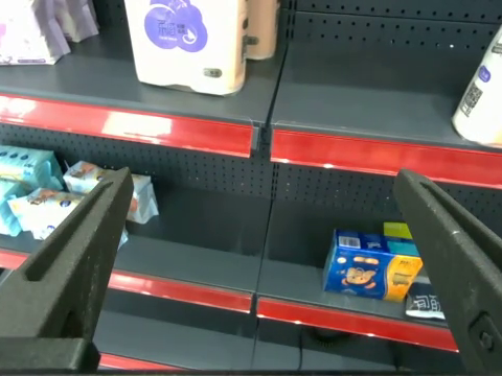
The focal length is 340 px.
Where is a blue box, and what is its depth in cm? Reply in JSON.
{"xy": [371, 266], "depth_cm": 61.8}
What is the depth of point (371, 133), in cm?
39.6
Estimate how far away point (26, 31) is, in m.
0.482
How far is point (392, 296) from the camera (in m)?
0.659
